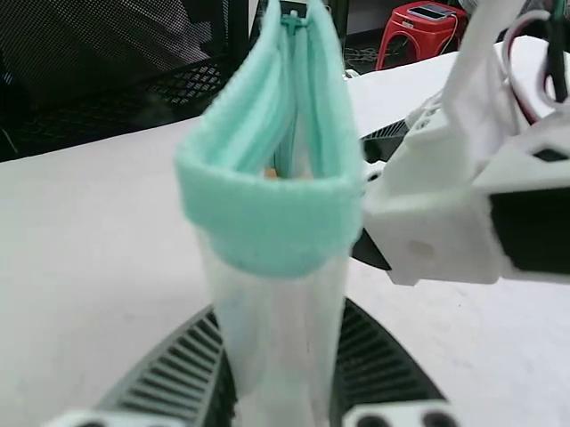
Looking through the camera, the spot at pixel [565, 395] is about 23.9 centimeters away.
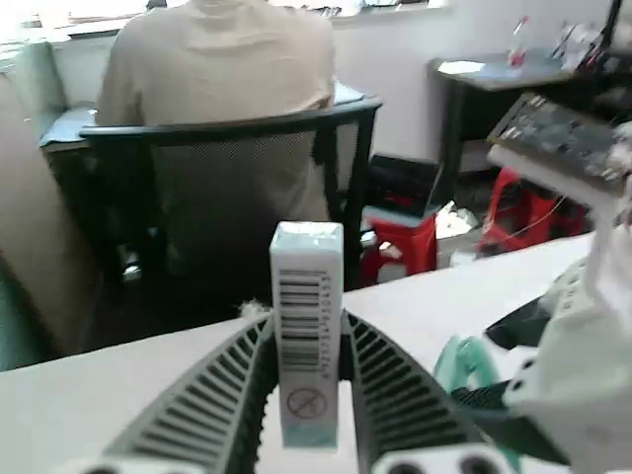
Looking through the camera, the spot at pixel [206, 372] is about 9.7 centimeters away.
